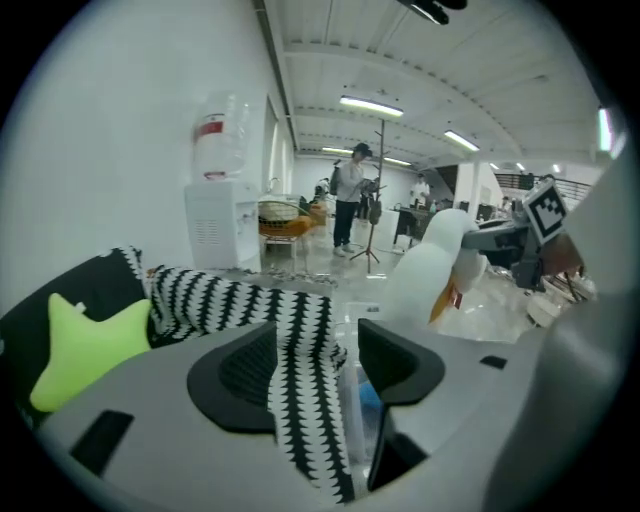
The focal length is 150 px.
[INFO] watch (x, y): Can't see any watch.
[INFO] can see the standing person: Yep.
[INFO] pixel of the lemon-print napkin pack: No lemon-print napkin pack in view.
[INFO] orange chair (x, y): (284, 222)
